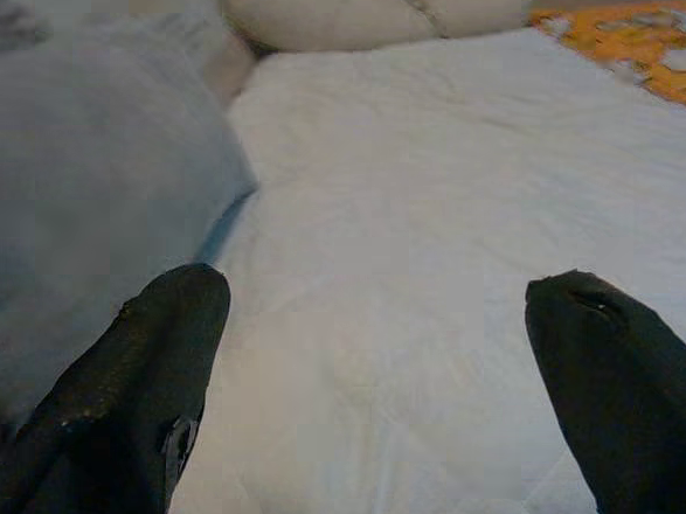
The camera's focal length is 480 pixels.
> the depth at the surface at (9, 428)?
30.6 centimeters
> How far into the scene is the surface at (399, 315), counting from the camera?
40.2 centimeters
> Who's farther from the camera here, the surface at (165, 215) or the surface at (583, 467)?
the surface at (165, 215)
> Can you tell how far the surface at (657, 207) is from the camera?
51.1 centimeters
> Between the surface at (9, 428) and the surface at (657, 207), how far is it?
61.1 centimeters
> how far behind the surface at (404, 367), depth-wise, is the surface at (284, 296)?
7.0 centimeters
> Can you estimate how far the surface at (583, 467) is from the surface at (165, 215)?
36.4 centimeters
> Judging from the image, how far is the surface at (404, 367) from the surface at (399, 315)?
5.3 centimeters
